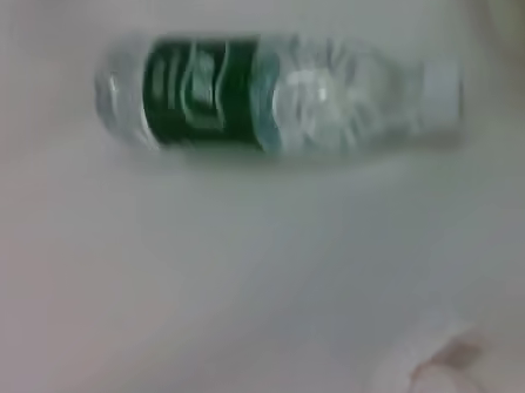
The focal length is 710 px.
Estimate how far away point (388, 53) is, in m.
0.41
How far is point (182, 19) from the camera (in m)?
0.45
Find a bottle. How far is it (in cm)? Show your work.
Location: (277, 94)
Endpoints: (96, 95), (460, 95)
Size in pixels = 460 - 96 = 364 px
Physical size ≈ 18.0 cm
Depth = focal length · physical size / size in pixels = 710 · 18.0 / 364 = 35.1 cm
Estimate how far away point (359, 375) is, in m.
0.30
